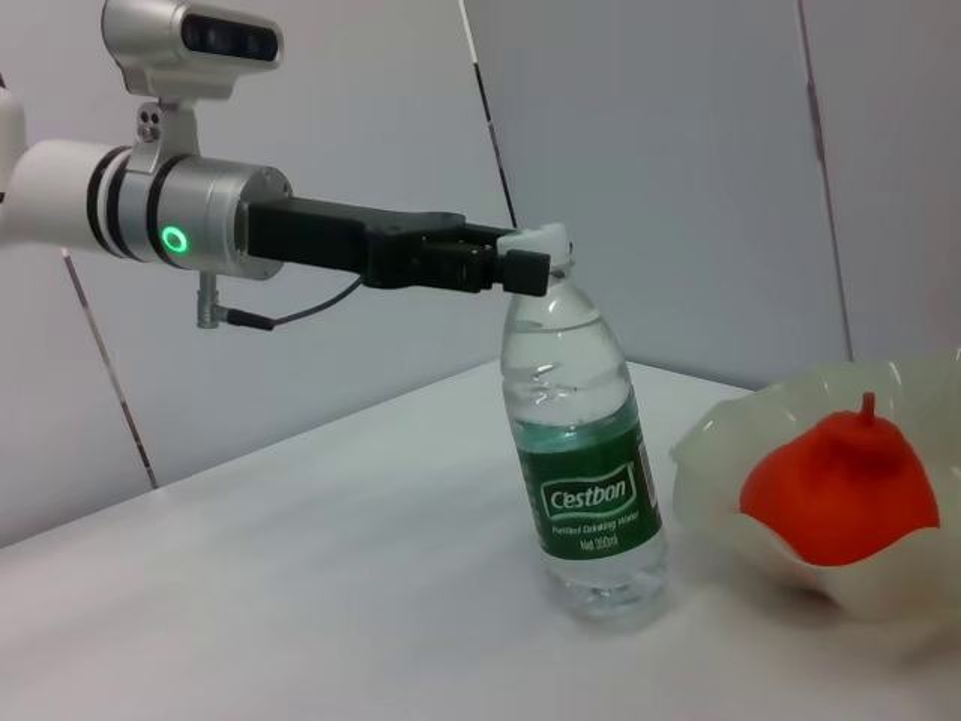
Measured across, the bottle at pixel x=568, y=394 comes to 2.3 inches.
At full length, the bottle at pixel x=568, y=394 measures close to 7.5 inches.
